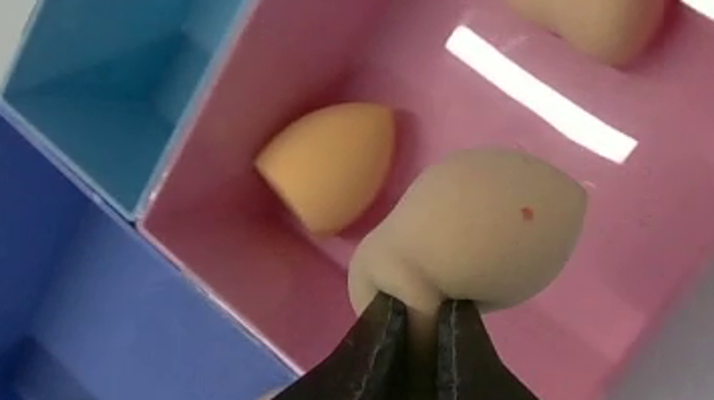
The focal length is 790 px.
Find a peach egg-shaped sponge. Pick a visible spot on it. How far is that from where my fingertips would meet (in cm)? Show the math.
Where the fingertips would meet: pixel (425, 308), depth ≈ 14.9 cm
Peach egg-shaped sponge: pixel (328, 161), depth ≈ 26.7 cm
Forward = object depth − fingertip depth = 26.7 − 14.9 = 11.8 cm
Right of the fingertips ≈ -3.7 cm
Down from the fingertips ≈ -3.4 cm
Straight-line distance = √(forward² + right² + down²) = √(11.8² + (-3.7)² + (-3.4)²) = 12.8 cm
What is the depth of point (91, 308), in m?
0.357
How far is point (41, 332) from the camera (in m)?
0.370
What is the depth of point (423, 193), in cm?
14.8
